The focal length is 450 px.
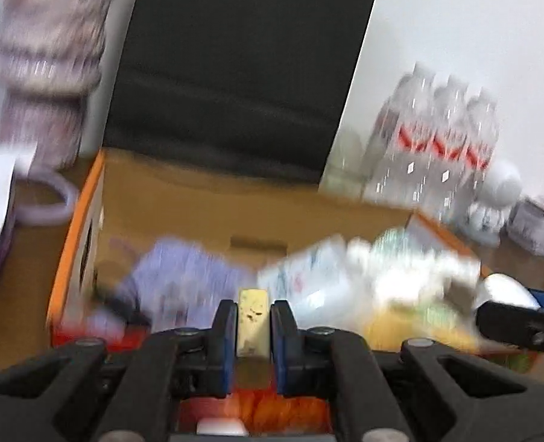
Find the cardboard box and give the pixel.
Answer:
[79,252]

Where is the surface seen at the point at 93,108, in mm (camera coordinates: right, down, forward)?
(-233, -145, 542)

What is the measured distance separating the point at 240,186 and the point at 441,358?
33.9cm

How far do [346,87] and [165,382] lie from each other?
459mm

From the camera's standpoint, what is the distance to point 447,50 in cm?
61.1

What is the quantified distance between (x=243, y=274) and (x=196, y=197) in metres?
0.087

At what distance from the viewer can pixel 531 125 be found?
694 mm

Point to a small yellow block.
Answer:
(254, 323)

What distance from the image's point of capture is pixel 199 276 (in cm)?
35.3

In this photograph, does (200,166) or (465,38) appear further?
(465,38)

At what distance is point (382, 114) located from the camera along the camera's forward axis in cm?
63.4

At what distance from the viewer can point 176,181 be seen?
1.312 ft

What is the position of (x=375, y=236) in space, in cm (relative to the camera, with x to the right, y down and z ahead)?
(11.2, 1.7, 48.0)

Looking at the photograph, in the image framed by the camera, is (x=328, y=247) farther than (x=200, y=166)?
No

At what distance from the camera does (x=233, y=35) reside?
454 millimetres

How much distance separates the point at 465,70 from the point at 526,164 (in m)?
0.236

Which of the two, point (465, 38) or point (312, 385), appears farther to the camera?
point (465, 38)

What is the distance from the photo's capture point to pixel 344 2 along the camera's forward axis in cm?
45.1

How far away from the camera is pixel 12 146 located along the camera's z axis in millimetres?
455
